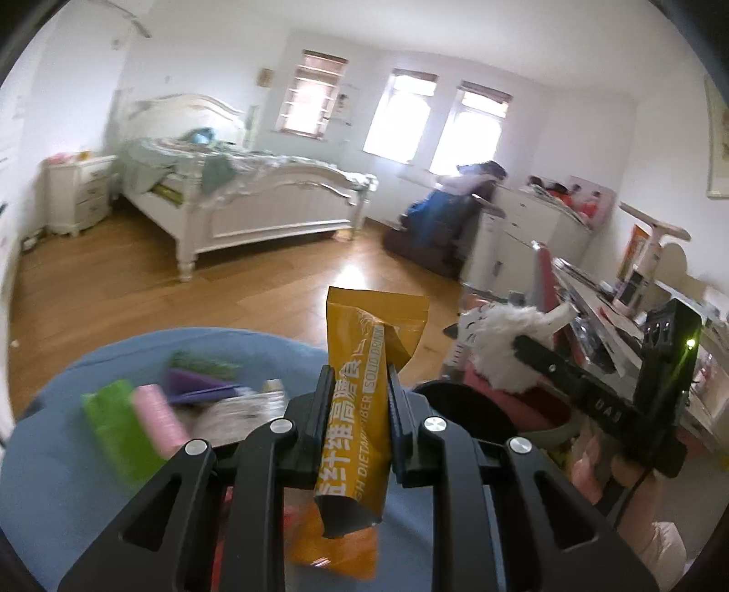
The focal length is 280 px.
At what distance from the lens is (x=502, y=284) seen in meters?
2.191

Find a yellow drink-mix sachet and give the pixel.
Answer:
(364, 387)

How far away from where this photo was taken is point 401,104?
3.074 metres

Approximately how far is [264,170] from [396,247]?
5.580ft

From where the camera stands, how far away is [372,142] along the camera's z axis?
3421 mm

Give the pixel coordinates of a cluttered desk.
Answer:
[606, 313]

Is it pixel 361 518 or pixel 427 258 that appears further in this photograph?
pixel 427 258

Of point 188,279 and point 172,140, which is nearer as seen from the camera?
point 188,279

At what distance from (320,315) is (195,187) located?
3.108 ft

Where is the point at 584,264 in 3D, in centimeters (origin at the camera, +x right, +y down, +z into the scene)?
(192.3, -33.6, 181.3)

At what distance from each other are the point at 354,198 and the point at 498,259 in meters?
1.425

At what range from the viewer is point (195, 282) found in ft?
4.518

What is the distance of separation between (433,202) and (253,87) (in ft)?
9.315

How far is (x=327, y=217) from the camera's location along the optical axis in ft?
7.569

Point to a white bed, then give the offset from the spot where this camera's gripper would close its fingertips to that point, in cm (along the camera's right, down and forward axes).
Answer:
(255, 200), offset (-62.9, -66.2, 140.9)

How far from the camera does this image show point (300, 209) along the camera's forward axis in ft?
6.438

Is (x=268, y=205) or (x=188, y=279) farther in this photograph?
(x=268, y=205)

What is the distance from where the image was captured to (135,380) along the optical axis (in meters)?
0.226

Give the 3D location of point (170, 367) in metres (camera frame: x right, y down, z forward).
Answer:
(-0.216, 0.072, 0.262)

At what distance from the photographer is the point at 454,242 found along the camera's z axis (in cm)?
269.5

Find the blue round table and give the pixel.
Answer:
[54,460]
